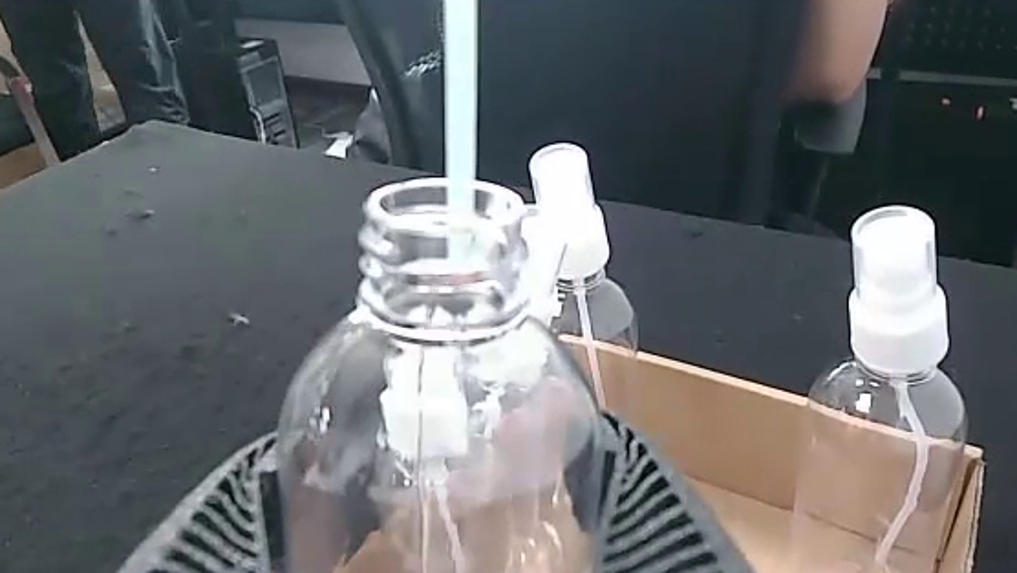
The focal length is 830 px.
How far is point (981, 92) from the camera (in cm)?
123.2
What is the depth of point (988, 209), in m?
1.325
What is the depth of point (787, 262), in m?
0.428
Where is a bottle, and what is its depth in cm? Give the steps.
Location: (439, 423)
Edges: (278, 457), (597, 457)
Span in pixels = 597 - 278 = 319 px
Real span ≈ 4.2 cm
Depth = focal length * real span / span in pixels = 830 * 4.2 / 319 = 10.9 cm
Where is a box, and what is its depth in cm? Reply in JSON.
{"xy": [728, 432], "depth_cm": 31.1}
